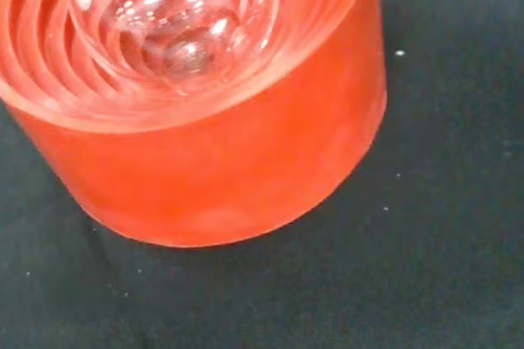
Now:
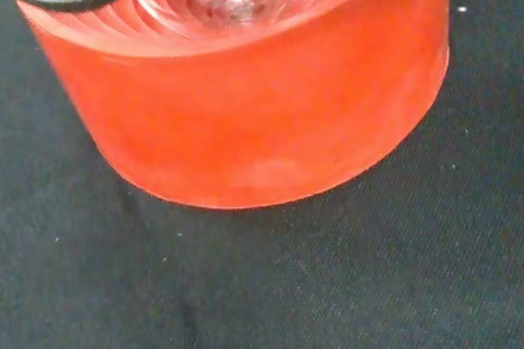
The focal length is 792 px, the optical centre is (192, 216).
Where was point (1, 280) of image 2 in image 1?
out of view
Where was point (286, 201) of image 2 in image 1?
[236, 241]
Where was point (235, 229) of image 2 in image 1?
[190, 266]
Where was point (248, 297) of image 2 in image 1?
[201, 332]
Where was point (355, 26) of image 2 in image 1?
[288, 103]
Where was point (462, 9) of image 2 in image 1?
[400, 53]
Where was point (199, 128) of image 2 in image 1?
[152, 186]
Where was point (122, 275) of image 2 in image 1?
[88, 309]
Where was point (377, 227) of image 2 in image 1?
[317, 266]
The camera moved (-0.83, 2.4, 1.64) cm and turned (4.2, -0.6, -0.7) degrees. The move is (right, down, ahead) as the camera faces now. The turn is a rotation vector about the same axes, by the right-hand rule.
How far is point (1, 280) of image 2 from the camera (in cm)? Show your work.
Same point in image 1: out of view, so can't triangulate
Estimated depth ~ 18.6 cm
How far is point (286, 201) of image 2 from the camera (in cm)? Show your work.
Same point in image 1: (236, 241)
Lens distortion: small
With the camera's turn undone = (236, 241) rotated by (-4.2, 0.6, 0.7) degrees = (244, 300)
Shift in y = 300 - 201 = 99 px
Pixels from centre = 300 - 216 = 84 px
Depth = (focal length * move down - pixels from centre * move ahead) / shift = (792 * 2.4 - 84 * 1.64) / 99 = (1900.8 - 137.76) / 99 = 1763.04 / 99 = 17.8 cm
